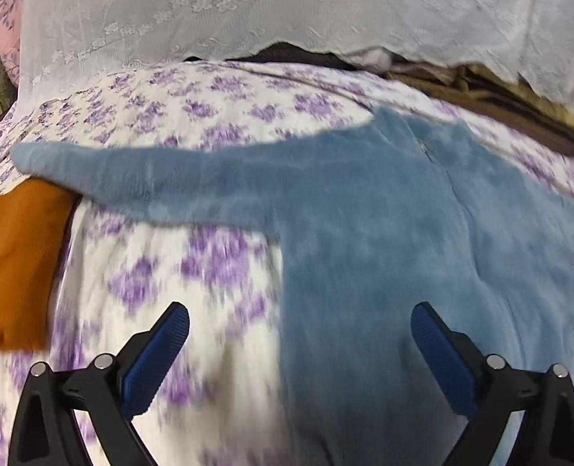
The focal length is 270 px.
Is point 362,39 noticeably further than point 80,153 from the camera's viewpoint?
Yes

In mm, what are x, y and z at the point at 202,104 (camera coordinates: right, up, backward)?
(-128, 191, -357)

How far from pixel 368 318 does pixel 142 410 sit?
0.430 ft

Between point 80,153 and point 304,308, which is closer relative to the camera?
point 304,308

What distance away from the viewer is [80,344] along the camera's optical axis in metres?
0.139

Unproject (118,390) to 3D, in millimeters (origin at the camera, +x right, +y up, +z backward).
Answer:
(-50, -46, -58)

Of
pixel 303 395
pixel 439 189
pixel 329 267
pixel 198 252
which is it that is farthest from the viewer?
pixel 439 189

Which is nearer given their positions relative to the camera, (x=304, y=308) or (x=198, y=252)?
(x=304, y=308)

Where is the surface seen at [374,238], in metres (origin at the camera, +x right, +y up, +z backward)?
(0.066, -0.004, -0.195)

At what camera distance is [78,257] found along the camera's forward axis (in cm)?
17.1

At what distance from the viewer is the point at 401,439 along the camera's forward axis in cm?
10.1

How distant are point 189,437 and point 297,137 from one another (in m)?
0.297

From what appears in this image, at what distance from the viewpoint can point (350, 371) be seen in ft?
0.427

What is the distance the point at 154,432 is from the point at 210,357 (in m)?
0.065

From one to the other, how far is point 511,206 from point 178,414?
0.371 m

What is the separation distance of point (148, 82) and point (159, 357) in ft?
1.766

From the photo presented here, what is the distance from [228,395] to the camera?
5.26 inches

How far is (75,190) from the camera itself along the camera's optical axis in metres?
0.201

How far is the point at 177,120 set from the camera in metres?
0.325

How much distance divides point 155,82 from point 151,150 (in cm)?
32.2

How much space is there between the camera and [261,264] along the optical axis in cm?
19.1

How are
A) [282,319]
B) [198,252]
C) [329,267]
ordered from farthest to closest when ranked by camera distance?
1. [198,252]
2. [329,267]
3. [282,319]

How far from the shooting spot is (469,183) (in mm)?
255
